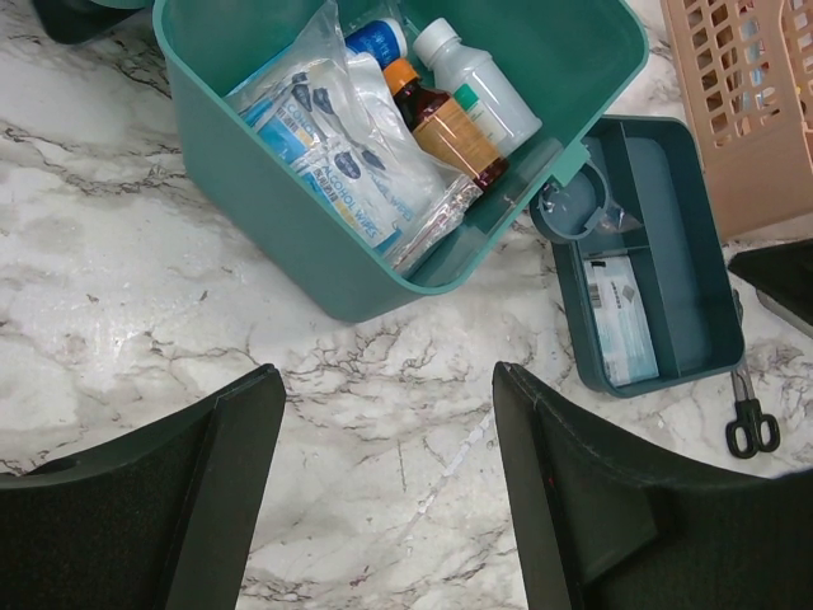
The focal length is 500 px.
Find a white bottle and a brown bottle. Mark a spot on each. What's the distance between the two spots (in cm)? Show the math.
White bottle: at (466, 73), depth ≈ 32.5 cm
Brown bottle: at (441, 127), depth ≈ 31.0 cm
Offset in the image plane ≈ 4.5 cm
Depth offset = 32.5 - 31.0 = 1.5 cm
Total distance = √(offset in the image plane² + depth offset²) = √(4.5² + 1.5²) = 4.7 cm
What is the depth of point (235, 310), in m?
0.289
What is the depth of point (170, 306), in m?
0.277
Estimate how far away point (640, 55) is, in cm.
27.0
